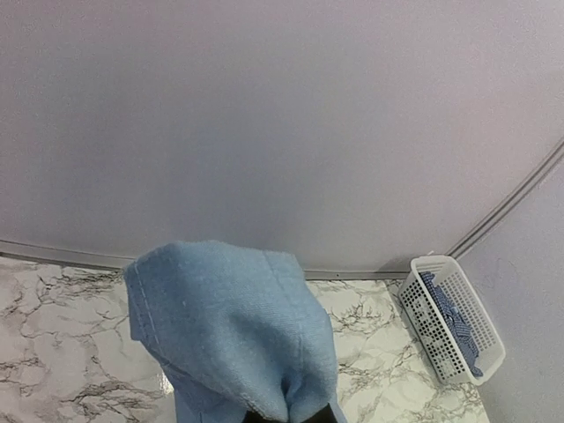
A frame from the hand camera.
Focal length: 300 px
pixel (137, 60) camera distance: 23.9 cm
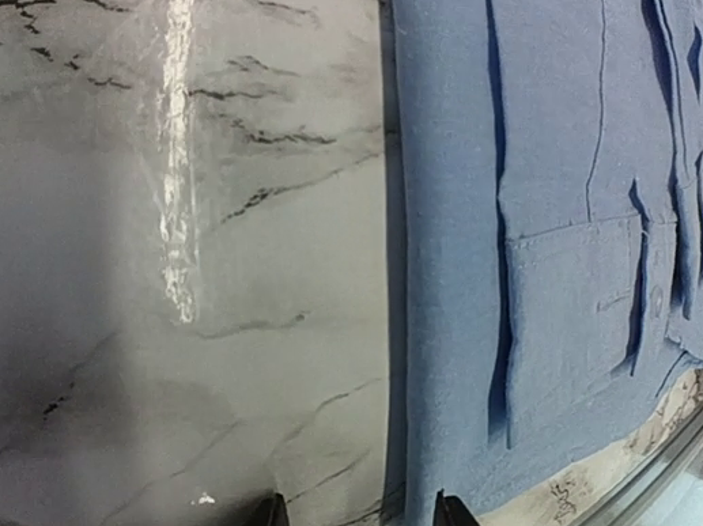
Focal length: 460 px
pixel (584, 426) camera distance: 14.6 cm
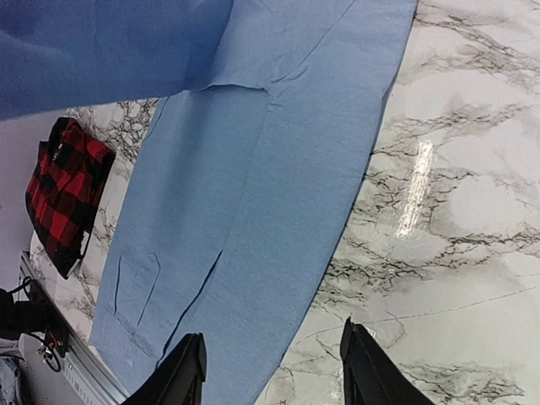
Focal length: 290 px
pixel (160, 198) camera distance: 31.3 cm
